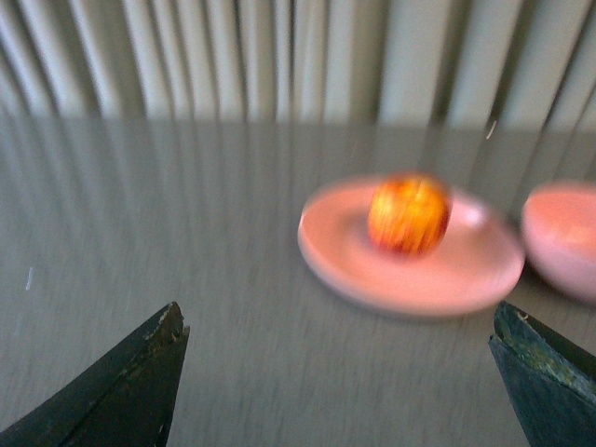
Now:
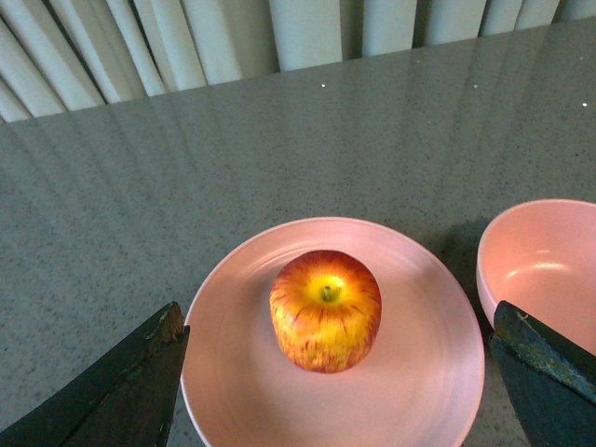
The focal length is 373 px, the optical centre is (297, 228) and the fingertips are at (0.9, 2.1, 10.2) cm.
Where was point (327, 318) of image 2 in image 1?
[412, 204]
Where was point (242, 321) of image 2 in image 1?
[339, 234]
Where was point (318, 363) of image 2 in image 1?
[400, 238]
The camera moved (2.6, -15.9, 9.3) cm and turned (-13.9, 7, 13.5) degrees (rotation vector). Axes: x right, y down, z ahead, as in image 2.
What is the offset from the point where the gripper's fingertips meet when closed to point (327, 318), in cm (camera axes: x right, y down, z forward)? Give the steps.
Match in image 1: (412, 204)
Lens distortion: small
Without the rotation = (412, 204) rotated by (13.9, -7, -13.5) degrees = (349, 91)
Parallax in y = 91 - 318 = -227 px
Pixels from centre = 91 - 228 = -137 px
Depth = (focal length * move down - pixels from centre * move ahead) / parallax = (373 * (-15.9) - (-137) * 9.3) / (-227) = (-5930.7 - (-1274.1)) / (-227) = -4656.6 / (-227) = 20.5 cm
Right of the camera = (x - centre x) * depth / focal length = (327 - 297) * 20.5 / 373 = 1.6 cm
Down from the camera = (y - centre y) * depth / focal length = (318 - 228) * 20.5 / 373 = 4.9 cm
Offset = (right, down, depth) - fingertips = (1.6, 4.9, 20.5) - (0.9, 2.1, 10.2) = (0.7, 2.8, 10.3) cm
Between the fingers? no
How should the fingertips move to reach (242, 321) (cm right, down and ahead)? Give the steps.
Match in image 1: (339, 234)
Lens distortion: small
Without the rotation = (339, 234) rotated by (13.9, -7, -13.5) degrees = (283, 138)
Parallax in y = 138 - 321 = -183 px
Pixels from centre = 138 - 228 = -90 px
Depth = (focal length * move down - pixels from centre * move ahead) / parallax = (373 * (-15.9) - (-90) * 9.3) / (-183) = (-5930.7 - (-837)) / (-183) = -5093.7 / (-183) = 27.8 cm
Right of the camera = (x - centre x) * depth / focal length = (242 - 297) * 27.8 / 373 = -4.1 cm
Down from the camera = (y - centre y) * depth / focal length = (321 - 228) * 27.8 / 373 = 6.9 cm
Offset = (right, down, depth) - fingertips = (-4.1, 6.9, 27.8) - (0.9, 2.1, 10.2) = (-5.0, 4.8, 17.6) cm
Between the fingers? no
